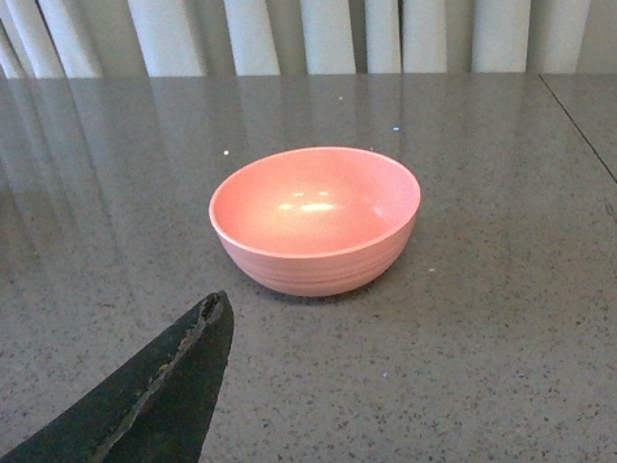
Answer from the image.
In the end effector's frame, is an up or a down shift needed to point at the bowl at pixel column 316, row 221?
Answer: down
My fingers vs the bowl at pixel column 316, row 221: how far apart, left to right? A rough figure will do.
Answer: left: 6 centimetres
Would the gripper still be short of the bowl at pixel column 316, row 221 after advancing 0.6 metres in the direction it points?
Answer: nope
